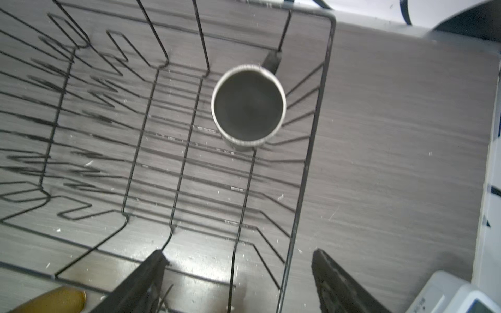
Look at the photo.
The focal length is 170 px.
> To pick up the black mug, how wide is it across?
79 mm
